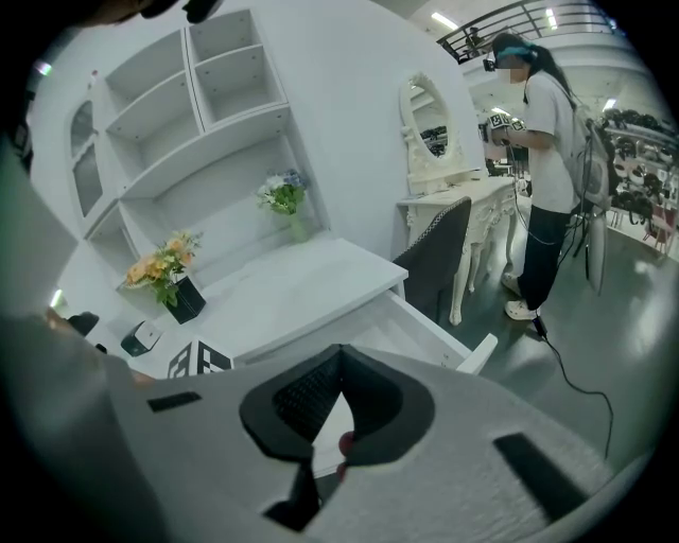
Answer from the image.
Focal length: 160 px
Say the depth of the grey chair at (436, 265).
around 48.4 centimeters
What's the camera-distance offset of the surface at (439, 139) beyond the surface at (300, 191)?
around 34.6 centimeters
I need the actual distance from the surface at (439, 139) to the grey chair at (436, 265), not the on-screen one.
around 115.8 centimeters
Estimate depth: the surface at (221, 193).
around 58.8 centimeters
Which is farther away in this picture, the surface at (298, 327) or the surface at (420, 205)?
the surface at (420, 205)
Along the viewing direction, how far away is the surface at (463, 258)?
around 70.1 centimeters
